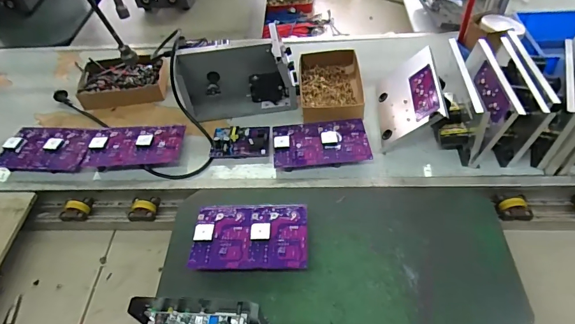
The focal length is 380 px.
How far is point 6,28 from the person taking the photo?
1230mm

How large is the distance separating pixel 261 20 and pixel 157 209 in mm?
690

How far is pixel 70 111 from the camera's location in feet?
3.189

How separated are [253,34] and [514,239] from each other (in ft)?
2.846

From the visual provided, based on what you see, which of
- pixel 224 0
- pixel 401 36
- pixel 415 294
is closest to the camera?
pixel 415 294

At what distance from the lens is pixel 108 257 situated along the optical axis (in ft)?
2.537

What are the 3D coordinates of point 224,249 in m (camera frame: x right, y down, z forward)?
(-0.106, 0.149, 0.644)

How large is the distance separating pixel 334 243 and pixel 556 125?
1.546ft

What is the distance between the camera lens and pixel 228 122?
888 millimetres

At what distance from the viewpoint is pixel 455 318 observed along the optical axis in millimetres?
583

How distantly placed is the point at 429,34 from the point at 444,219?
619 millimetres

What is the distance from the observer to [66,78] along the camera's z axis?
3.465 ft

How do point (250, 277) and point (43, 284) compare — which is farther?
point (43, 284)

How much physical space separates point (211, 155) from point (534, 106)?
624mm

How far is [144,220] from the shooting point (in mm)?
785

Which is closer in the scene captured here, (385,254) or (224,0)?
(385,254)

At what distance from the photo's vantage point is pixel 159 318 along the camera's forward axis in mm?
427

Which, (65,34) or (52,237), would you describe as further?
(65,34)

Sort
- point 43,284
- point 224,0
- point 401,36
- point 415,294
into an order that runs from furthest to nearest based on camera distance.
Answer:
point 224,0 > point 401,36 > point 43,284 > point 415,294

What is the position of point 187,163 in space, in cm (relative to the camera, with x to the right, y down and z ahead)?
(-22.0, 0.3, 83.3)

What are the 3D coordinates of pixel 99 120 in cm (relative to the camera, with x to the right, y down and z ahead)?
(-45.3, -10.1, 91.7)

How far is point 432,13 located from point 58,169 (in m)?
1.057

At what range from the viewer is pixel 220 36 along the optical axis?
1075 mm
